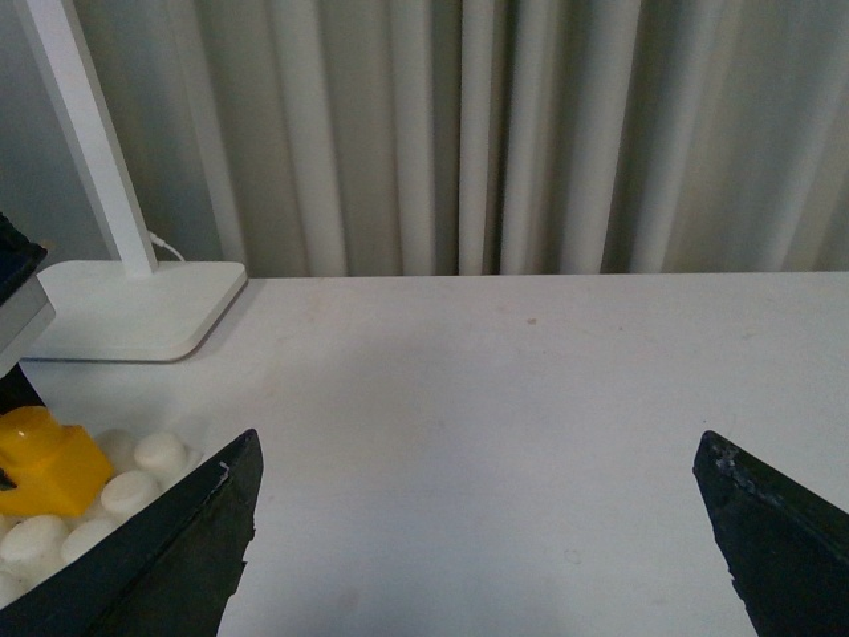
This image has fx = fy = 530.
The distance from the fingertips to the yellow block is 24.4 centimeters.
